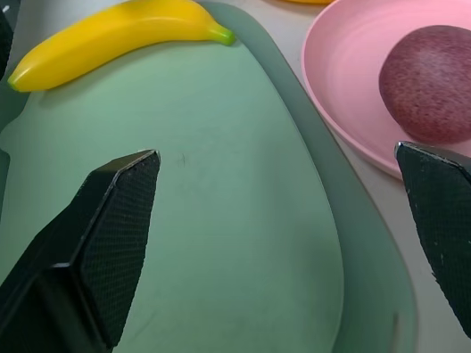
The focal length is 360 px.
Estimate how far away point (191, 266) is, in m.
0.175
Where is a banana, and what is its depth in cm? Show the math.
Position in the image: (140, 22)
Edges: (19, 61), (209, 15)
Span in pixels = sqrt((209 - 19)^2 + (61 - 15)^2) = 195 px
Physical span: about 13.7 cm
Depth = focal length * physical span / span in pixels = 360 * 13.7 / 195 = 25.3 cm
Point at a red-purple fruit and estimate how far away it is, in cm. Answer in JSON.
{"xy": [446, 77], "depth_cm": 16.6}
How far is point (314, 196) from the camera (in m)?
0.188
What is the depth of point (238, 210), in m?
0.190
